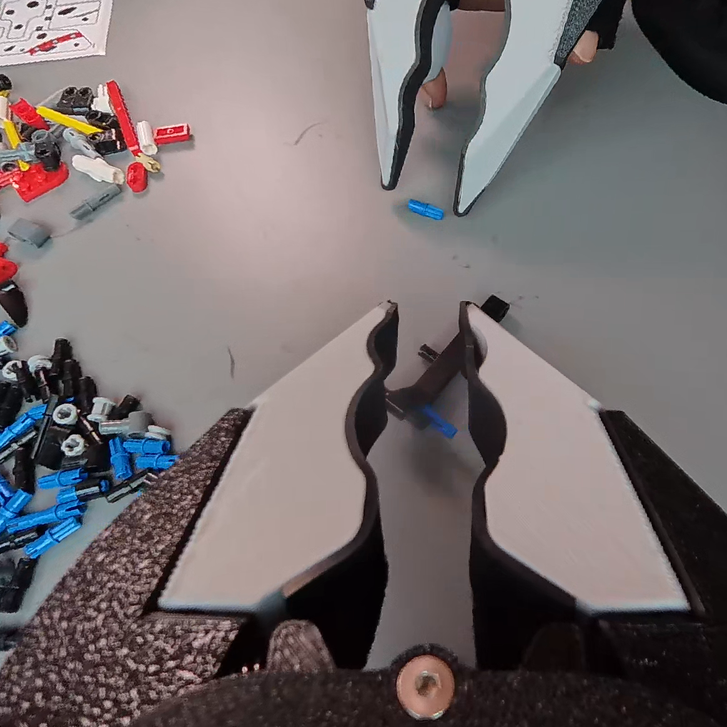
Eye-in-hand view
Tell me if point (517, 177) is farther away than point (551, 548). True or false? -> True
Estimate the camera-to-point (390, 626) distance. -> Approx. 15.6 cm
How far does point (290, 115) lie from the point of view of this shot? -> Approx. 26.2 cm
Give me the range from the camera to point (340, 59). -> Approx. 27.6 cm
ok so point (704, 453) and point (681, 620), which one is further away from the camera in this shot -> Point (704, 453)
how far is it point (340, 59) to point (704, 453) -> Approx. 26.2 cm
